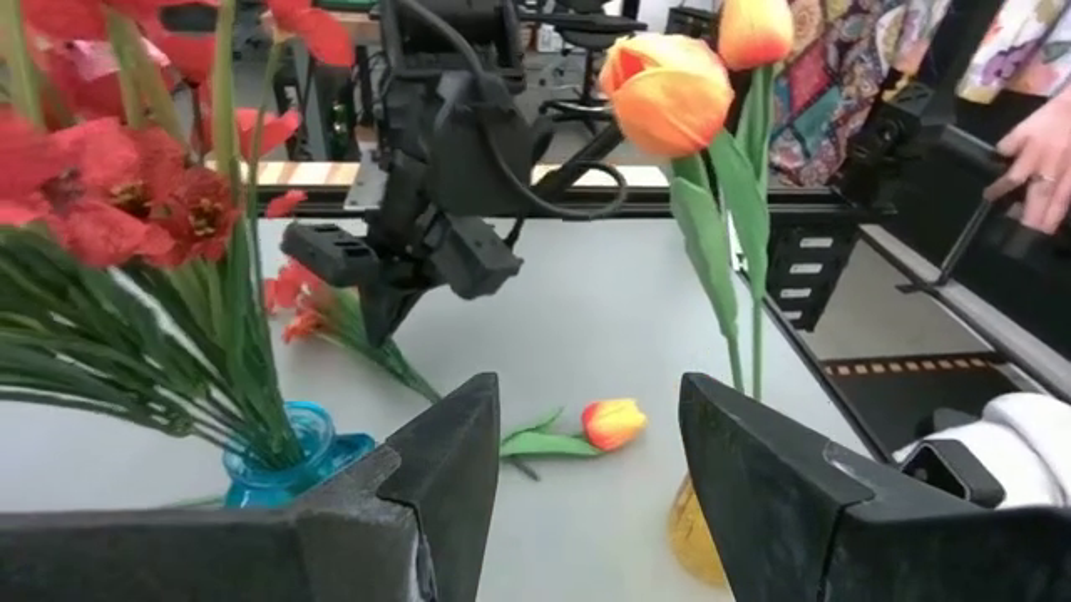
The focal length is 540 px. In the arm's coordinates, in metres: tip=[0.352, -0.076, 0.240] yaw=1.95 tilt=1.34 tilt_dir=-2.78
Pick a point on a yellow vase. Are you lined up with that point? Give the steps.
Yellow vase: pixel (690, 532)
Going straight down, the gripper lands: below the picture
Gap right in the picture ≈ 0.099 m
Gap up in the picture ≈ 0.120 m
Picture right, in the arm's axes = (cos(yaw), sin(yaw)) = (cos(1.95), sin(1.95)) = (-0.370, 0.929)
Picture up, in the arm's axes = (-sin(yaw), cos(yaw)) = (-0.929, -0.370)
Move = gap right × picture right + gap up × picture up = 0.099 × (-0.370, 0.929) + 0.120 × (-0.929, -0.370) = (-0.148, 0.048) m
Goal = tip + move = (0.352, -0.076) + (-0.148, 0.048) = (0.204, -0.028) m
Distance to move = √((-0.148)² + 0.048²) = 0.156 m
Lined up (within 0.02 m)? 0.156 ≥ 0.02, so no
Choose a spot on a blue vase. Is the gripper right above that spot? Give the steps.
Blue vase: pixel (265, 487)
Going straight down, the gripper lands: below the picture
Gap right in the picture ≈ -0.117 m
Gap up in the picture ≈ 0.067 m
Picture right, in the arm's axes = (cos(yaw), sin(yaw)) = (cos(1.95), sin(1.95)) = (-0.370, 0.929)
Picture up, in the arm's axes = (-sin(yaw), cos(yaw)) = (-0.929, -0.370)
Move = gap right × picture right + gap up × picture up = -0.117 × (-0.370, 0.929) + 0.067 × (-0.929, -0.370) = (-0.019, -0.133) m
Goal = tip + move = (0.352, -0.076) + (-0.019, -0.133) = (0.333, -0.209) m
Distance to move = √((-0.019)² + (-0.133)²) = 0.134 m
Lined up (within 0.02 m)? 0.134 ≥ 0.02, so no
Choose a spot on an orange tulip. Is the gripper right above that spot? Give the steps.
Orange tulip: pixel (663, 77)
Going straight down, the gripper lands: below the picture
Gap right in the picture ≈ 0.020 m
Gap up in the picture ≈ 0.080 m
Picture right, in the arm's axes = (cos(yaw), sin(yaw)) = (cos(1.95), sin(1.95)) = (-0.370, 0.929)
Picture up, in the arm's axes = (-sin(yaw), cos(yaw)) = (-0.929, -0.370)
Move = gap right × picture right + gap up × picture up = 0.020 × (-0.370, 0.929) + 0.080 × (-0.929, -0.370) = (-0.082, -0.011) m
Goal = tip + move = (0.352, -0.076) + (-0.082, -0.011) = (0.270, -0.087) m
Distance to move = √((-0.082)² + (-0.011)²) = 0.083 m
Lined up (within 0.02 m)? 0.083 ≥ 0.02, so no
